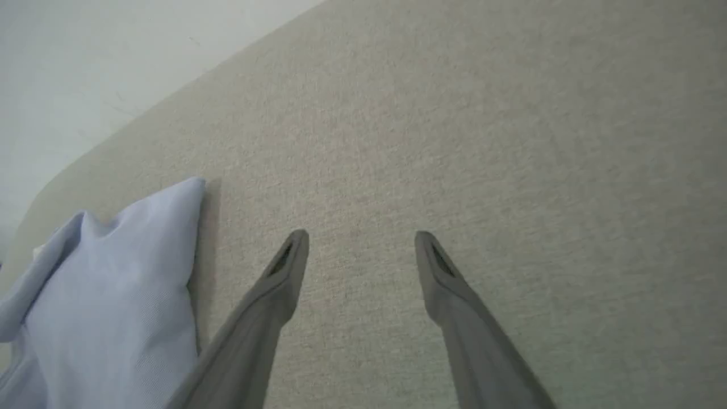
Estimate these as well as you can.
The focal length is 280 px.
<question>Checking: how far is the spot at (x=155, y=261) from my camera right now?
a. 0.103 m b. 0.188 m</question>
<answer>b. 0.188 m</answer>
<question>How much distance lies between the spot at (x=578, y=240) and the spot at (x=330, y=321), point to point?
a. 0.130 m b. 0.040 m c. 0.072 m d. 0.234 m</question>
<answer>a. 0.130 m</answer>
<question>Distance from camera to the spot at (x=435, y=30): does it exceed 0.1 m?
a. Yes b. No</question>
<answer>a. Yes</answer>
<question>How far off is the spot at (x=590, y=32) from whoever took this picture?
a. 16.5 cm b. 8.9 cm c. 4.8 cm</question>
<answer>a. 16.5 cm</answer>
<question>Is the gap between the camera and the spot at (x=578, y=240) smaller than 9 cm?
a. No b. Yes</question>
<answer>a. No</answer>
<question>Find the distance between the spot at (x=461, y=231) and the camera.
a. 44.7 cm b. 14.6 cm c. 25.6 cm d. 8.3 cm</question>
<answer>b. 14.6 cm</answer>
